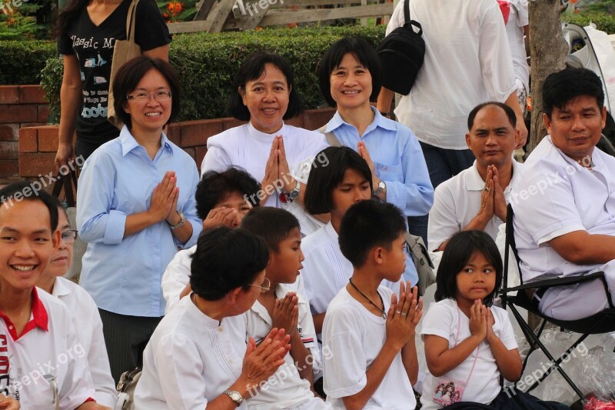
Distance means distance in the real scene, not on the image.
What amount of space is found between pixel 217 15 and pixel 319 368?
1300cm

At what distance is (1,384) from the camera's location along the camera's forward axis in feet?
19.0

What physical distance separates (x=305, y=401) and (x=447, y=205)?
10.2 ft

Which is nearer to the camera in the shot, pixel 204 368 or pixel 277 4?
pixel 204 368

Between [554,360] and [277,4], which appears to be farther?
[277,4]

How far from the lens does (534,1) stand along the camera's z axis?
12582 mm

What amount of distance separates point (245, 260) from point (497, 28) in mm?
4815

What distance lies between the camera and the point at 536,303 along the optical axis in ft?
29.0

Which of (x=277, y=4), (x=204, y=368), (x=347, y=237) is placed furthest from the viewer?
(x=277, y=4)

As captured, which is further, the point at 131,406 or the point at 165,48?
the point at 165,48

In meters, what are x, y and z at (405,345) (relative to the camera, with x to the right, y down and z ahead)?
(0.42, 0.60, 7.53)

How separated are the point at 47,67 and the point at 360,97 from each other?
3778 millimetres

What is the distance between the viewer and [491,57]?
10782mm

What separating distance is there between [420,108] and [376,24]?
1209 centimetres

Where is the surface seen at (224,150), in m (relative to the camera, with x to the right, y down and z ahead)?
(-0.43, -0.28, 9.03)

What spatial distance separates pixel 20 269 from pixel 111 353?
2413 mm

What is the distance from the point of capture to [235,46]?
13719 mm

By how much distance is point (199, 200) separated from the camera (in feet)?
26.9

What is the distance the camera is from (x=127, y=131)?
8558 mm

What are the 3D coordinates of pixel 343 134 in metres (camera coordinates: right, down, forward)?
(0.19, -0.38, 9.47)

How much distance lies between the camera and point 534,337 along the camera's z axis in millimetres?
8594

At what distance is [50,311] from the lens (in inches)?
240

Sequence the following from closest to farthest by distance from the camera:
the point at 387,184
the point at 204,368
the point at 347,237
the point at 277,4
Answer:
the point at 204,368, the point at 347,237, the point at 387,184, the point at 277,4
